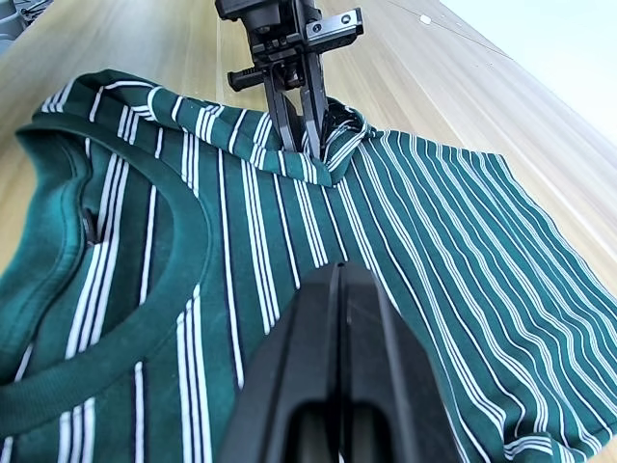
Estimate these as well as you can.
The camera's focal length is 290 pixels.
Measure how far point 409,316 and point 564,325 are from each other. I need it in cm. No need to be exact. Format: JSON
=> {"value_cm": 15}
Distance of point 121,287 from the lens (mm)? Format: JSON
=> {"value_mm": 142}
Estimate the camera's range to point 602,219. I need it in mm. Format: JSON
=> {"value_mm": 399}
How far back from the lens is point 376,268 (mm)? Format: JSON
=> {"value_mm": 209}
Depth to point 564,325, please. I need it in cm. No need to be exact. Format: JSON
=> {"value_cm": 24}
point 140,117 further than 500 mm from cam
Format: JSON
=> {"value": false}
